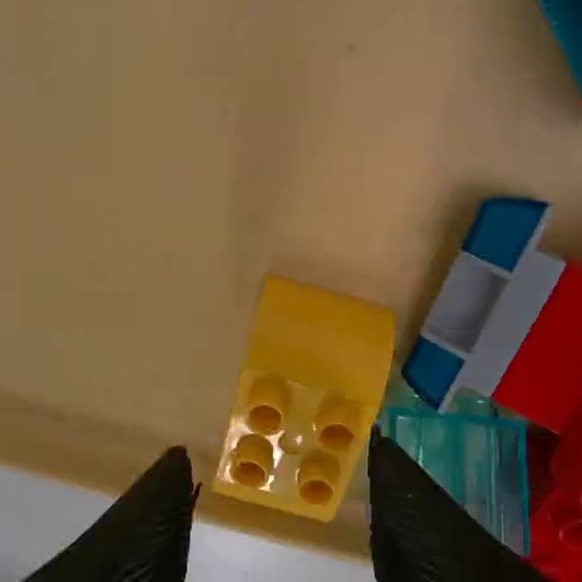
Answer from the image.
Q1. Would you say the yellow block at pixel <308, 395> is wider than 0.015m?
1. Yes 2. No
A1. 1

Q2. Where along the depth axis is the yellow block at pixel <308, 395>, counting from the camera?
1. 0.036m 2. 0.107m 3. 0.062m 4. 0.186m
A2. 2

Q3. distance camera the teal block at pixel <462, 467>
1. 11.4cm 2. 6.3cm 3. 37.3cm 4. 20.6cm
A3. 1

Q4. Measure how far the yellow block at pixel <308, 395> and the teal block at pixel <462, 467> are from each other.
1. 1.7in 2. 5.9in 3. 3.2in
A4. 1

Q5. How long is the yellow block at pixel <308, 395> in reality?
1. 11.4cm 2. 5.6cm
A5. 2

